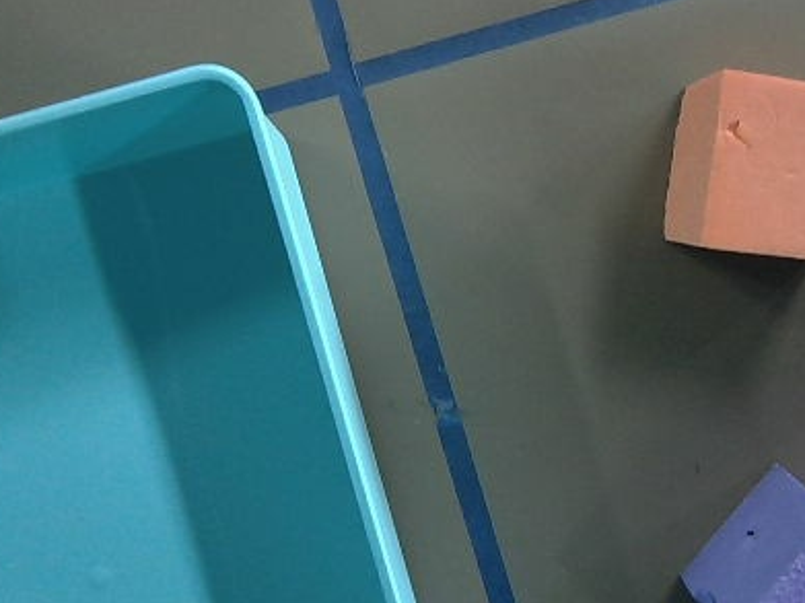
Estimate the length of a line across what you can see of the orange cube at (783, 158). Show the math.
Physical span ≈ 5.9 cm
Edges: (770, 254), (794, 80)
Span in the image = √((794 - 770)² + (254 - 80)²) = 176 px
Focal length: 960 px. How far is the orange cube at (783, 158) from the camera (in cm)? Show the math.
Distance from the camera = focal length · physical span / span in the image = 960 · 5.9 / 176 = 32.2 cm
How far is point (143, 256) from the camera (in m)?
0.364
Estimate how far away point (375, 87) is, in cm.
37.2
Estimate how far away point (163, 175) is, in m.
0.365
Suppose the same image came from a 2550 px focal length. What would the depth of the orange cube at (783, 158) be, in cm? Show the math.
Distance from the camera = focal length · physical span / span in the image = 2550 · 5.9 / 176 = 85.5 cm
